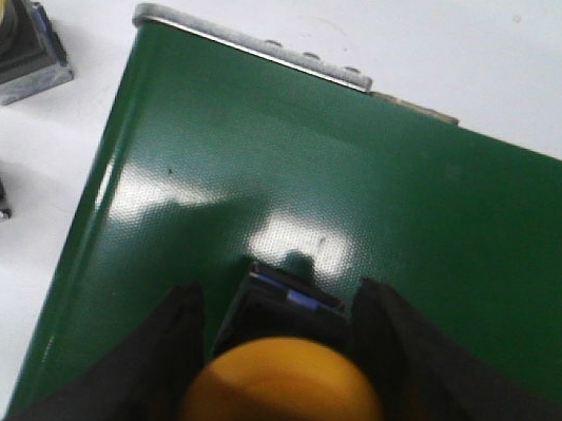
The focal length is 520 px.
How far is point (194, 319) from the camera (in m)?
0.12
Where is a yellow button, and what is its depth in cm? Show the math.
Pixel: (281, 403)
Edge pixels: (180, 407), (381, 407)
Size in the image = 381 - 180 = 201 px
Actual size ≈ 3.9 cm
Depth = focal length · actual size / size in the image = 520 · 3.9 / 201 = 10.1 cm
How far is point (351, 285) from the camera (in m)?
0.17
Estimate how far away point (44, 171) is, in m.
0.23
